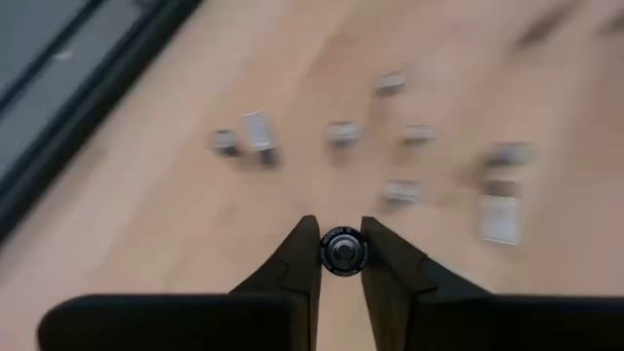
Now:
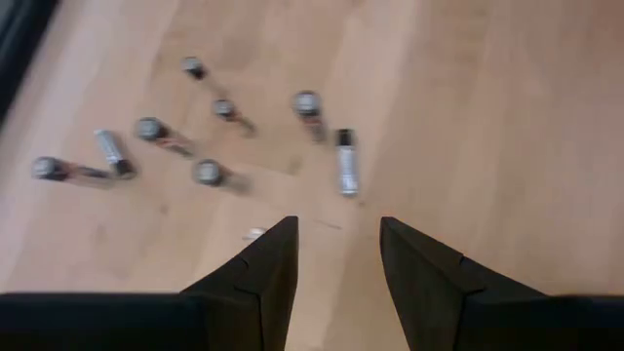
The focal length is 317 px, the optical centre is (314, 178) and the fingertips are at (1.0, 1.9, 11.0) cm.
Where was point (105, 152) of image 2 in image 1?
[256, 137]
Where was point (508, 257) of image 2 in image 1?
out of view
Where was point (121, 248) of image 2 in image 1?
[248, 234]
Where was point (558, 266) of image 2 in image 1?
out of view
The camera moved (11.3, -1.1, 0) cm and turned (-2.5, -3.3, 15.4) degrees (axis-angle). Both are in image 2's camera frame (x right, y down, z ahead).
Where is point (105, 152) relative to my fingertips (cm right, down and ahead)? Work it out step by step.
In image 1: (256, 137)
Lens distortion: small
Corrected for the turn = (256, 137) rotated by (2.5, 3.3, -15.4) degrees = (264, 138)
Disparity in x = 264 - 105 = 159 px
Pixels from centre = 264 - 314 = -50 px
Depth = (focal length * move right - pixels from centre * move ahead) / disparity = (317 * 11.3 - (-50) * 0) / 159 = (3582.1 - 0) / 159 = 3582.1 / 159 = 22.5 cm
Right of the camera ≈ -15.0 cm
Down from the camera ≈ -1.9 cm
From the fingertips = (right, down, depth) - fingertips = (-15.0, -1.9, 22.5) - (1.0, 1.9, 11.0) = (-16.0, -3.8, 11.5) cm
Between the fingers? no
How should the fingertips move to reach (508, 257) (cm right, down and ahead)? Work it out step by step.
In image 1: out of view, so can't triangulate
Depth ≈ 18.2 cm
Right of the camera ≈ 11.3 cm
Down from the camera ≈ 4.6 cm
From the fingertips = (right, down, depth) - fingertips = (11.3, 4.6, 18.2) - (1.0, 1.9, 11.0) = (10.3, 2.7, 7.2) cm
Between the fingers? no
